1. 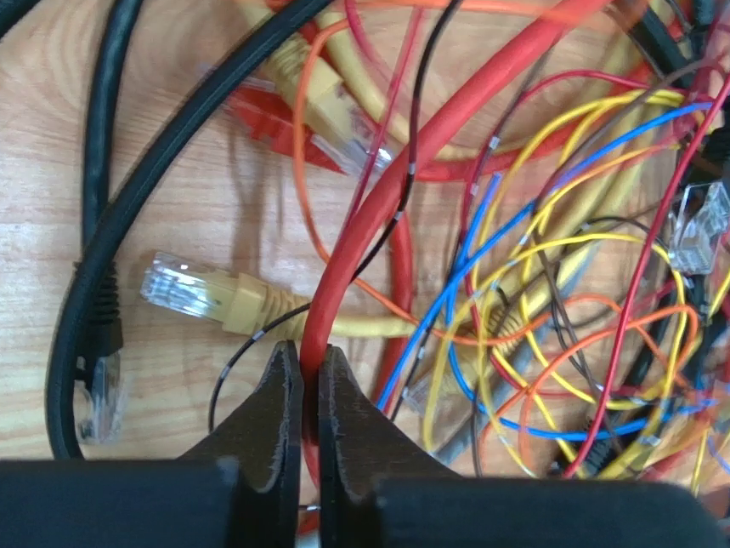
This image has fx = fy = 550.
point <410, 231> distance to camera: 6 inches
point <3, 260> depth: 5 inches
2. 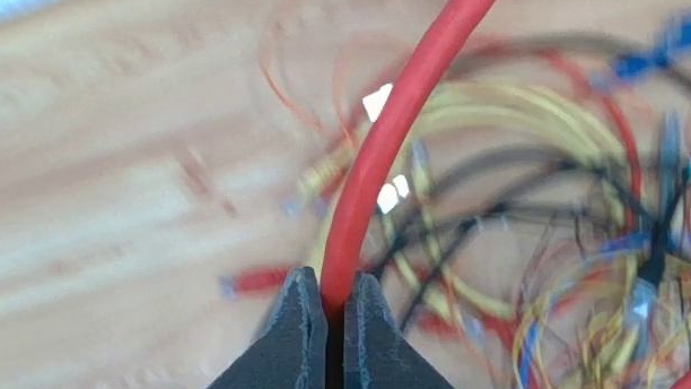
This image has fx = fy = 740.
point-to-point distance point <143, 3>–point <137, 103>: 3 inches
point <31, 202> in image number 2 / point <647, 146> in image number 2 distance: 16 inches
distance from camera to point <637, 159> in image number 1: 8 inches
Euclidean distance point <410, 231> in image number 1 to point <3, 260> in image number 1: 4 inches
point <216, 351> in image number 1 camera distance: 6 inches
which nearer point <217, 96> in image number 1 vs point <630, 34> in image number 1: point <217, 96> in image number 1
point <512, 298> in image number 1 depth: 7 inches
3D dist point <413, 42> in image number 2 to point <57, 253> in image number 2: 11 inches
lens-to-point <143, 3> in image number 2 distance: 20 inches
